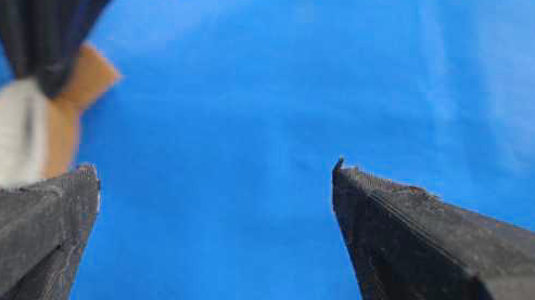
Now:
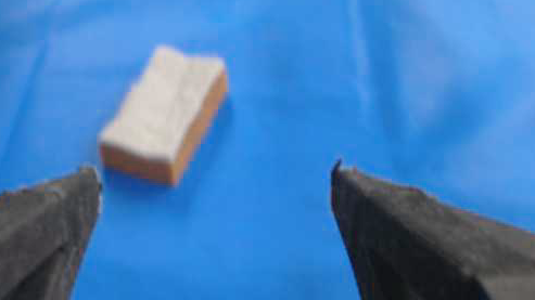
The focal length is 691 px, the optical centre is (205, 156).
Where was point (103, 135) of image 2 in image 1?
hidden
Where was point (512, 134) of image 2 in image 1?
out of view
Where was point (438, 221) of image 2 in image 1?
on the gripper
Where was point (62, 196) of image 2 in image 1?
on the gripper
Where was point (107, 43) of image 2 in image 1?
hidden
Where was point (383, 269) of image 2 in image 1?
on the gripper
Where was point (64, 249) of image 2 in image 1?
on the gripper
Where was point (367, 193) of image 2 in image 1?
on the gripper
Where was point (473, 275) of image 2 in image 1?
on the gripper
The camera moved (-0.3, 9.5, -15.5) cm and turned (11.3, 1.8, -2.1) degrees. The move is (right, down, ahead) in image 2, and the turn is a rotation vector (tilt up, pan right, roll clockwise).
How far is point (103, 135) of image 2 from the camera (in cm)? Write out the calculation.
In image 1: hidden, so can't triangulate
Estimated depth ≈ 45.4 cm
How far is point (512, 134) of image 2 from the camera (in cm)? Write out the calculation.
In image 1: out of view, so can't triangulate
Estimated depth ≈ 48.1 cm
